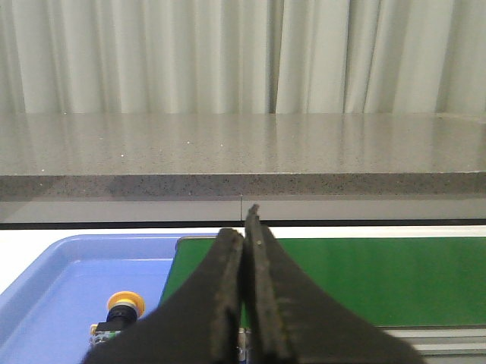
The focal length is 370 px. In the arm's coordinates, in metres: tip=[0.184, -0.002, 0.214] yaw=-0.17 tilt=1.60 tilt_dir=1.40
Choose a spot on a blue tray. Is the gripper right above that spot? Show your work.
Blue tray: at (45, 288)
Where the gripper would land: below the picture
Error right in the picture ≈ -0.221 m
Error up in the picture ≈ 0.282 m
Picture right, in the arm's axes = (cos(yaw), sin(yaw)) = (cos(-0.17), sin(-0.17)) = (0.986, -0.169)
Picture up, in the arm's axes = (-sin(yaw), cos(yaw)) = (0.169, 0.986)
Move = error right * picture right + error up * picture up = -0.221 * (0.986, -0.169) + 0.282 * (0.169, 0.986) = (-0.170, 0.315) m
Goal = tip + move = (0.184, -0.002) + (-0.170, 0.315) = (0.014, 0.313) m
Distance to move = sqrt((-0.170)^2 + 0.315^2) = 0.358 m
Lined up (within 0.02 m)? 0.358 >= 0.02, so no
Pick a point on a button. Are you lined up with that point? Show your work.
Button: at (122, 311)
Where the gripper would land: below the picture
Error right in the picture ≈ -0.109 m
Error up in the picture ≈ 0.211 m
Picture right, in the arm's axes = (cos(yaw), sin(yaw)) = (cos(-0.17), sin(-0.17)) = (0.986, -0.169)
Picture up, in the arm's axes = (-sin(yaw), cos(yaw)) = (0.169, 0.986)
Move = error right * picture right + error up * picture up = -0.109 * (0.986, -0.169) + 0.211 * (0.169, 0.986) = (-0.072, 0.226) m
Goal = tip + move = (0.184, -0.002) + (-0.072, 0.226) = (0.112, 0.224) m
Distance to move = sqrt((-0.072)^2 + 0.226^2) = 0.237 m
Lined up (within 0.02 m)? 0.237 >= 0.02, so no
